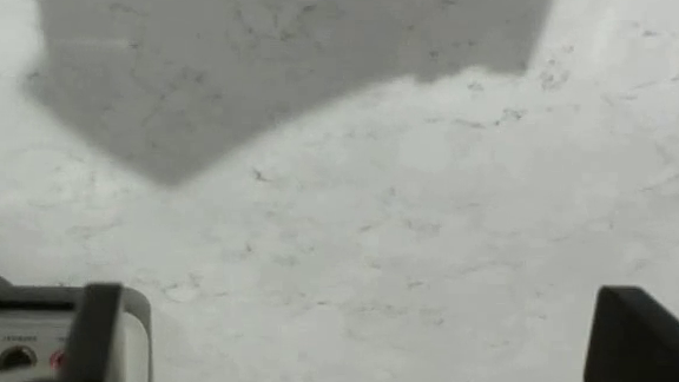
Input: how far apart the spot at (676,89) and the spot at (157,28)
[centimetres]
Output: approx. 18.9 centimetres
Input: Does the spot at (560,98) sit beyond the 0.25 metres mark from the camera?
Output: yes
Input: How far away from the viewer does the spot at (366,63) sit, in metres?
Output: approx. 0.312 metres
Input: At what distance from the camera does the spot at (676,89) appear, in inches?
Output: approx. 13.4 inches
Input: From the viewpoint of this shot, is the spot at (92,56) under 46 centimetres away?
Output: yes
